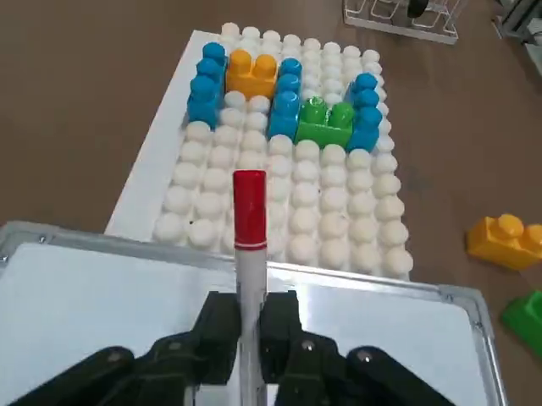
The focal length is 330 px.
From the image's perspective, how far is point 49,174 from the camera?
339 millimetres

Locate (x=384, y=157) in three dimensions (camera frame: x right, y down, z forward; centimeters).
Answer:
(13.0, -5.7, 38.4)

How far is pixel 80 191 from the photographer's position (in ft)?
1.092

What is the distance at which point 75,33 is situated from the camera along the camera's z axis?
0.473 m

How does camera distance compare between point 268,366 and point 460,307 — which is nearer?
point 268,366

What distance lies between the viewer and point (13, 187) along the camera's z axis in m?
0.326

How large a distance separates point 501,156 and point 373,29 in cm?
34.0

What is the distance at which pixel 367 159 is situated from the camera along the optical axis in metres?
0.379

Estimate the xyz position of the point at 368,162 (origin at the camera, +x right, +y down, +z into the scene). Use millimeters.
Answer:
(110, -51, 378)

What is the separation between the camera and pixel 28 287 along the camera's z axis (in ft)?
0.860

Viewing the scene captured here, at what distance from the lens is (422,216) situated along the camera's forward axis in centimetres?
39.4

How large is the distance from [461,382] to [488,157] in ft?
1.100

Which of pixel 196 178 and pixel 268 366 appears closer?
pixel 268 366

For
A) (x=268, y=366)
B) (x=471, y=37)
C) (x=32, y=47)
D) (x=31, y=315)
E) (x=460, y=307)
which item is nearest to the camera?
(x=268, y=366)

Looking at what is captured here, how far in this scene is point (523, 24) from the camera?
69.5 cm

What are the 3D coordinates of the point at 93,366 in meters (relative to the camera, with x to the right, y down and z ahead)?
(-0.049, 0.044, 0.089)

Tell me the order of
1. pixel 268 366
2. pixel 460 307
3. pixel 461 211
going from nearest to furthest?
pixel 268 366 → pixel 460 307 → pixel 461 211

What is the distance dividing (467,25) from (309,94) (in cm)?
51.6

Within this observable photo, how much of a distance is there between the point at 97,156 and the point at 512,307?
1.532 feet

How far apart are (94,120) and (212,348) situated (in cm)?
37.1

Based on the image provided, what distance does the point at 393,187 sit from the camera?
0.361m

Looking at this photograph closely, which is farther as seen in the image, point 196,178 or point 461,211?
point 461,211

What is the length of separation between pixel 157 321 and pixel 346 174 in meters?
0.246
